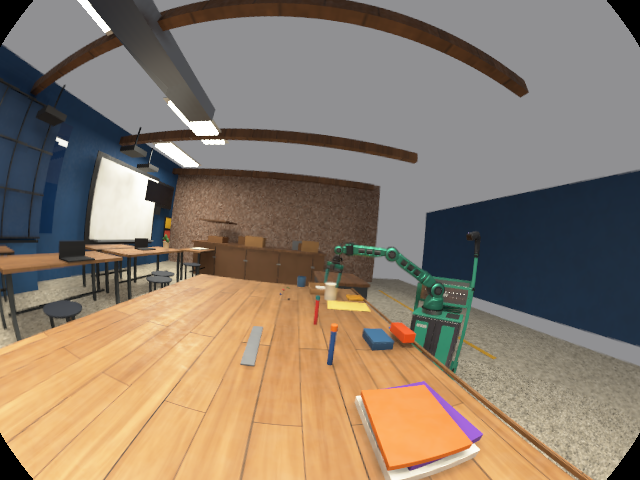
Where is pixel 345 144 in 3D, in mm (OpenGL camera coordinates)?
(508, 1904, -4199)

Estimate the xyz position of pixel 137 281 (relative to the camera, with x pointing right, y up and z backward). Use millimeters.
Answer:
(-3973, -904, -3721)

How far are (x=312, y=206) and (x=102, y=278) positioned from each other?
258.57 inches

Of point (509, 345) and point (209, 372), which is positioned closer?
point (209, 372)

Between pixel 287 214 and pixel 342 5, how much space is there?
660.7 centimetres

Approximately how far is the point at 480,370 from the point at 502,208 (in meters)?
5.11

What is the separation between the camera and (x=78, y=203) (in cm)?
272.2

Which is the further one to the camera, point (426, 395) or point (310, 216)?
point (310, 216)

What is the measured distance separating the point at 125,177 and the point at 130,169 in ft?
0.90

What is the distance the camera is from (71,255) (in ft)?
4.78

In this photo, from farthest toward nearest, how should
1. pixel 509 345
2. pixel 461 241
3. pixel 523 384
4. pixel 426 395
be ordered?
pixel 461 241
pixel 509 345
pixel 523 384
pixel 426 395

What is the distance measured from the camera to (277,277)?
5.86 meters

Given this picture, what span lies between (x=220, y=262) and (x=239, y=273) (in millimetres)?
617

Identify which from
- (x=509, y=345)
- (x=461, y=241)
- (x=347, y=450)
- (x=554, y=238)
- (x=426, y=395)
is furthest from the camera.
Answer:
(x=461, y=241)

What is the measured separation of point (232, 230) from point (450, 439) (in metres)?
7.83

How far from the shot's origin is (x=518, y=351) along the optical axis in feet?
6.45

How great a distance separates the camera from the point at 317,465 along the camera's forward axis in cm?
28.7

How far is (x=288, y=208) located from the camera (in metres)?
7.54

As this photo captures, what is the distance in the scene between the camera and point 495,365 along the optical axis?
1.77 meters

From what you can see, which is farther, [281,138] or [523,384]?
[281,138]

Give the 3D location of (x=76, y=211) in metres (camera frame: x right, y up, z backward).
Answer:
(-5.101, 0.597, -2.690)

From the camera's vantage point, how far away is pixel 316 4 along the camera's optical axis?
113.1 centimetres

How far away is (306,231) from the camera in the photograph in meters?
7.60
